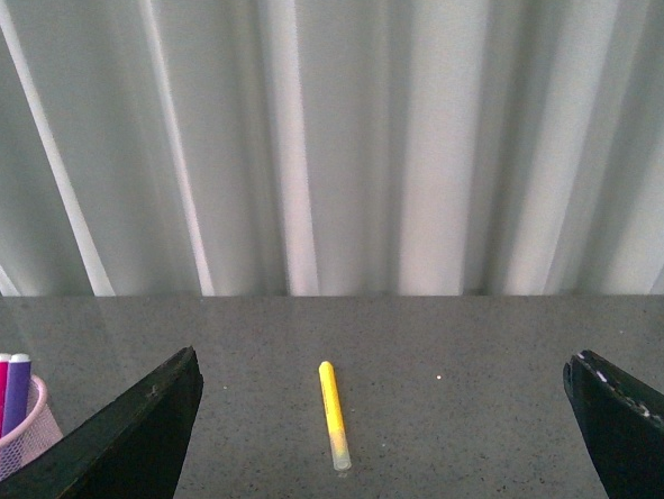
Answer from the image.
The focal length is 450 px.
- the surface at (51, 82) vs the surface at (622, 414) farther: the surface at (51, 82)
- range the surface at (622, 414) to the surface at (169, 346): 554 mm
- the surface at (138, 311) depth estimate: 628 mm
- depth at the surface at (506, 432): 424 mm
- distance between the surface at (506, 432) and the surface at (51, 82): 620 mm
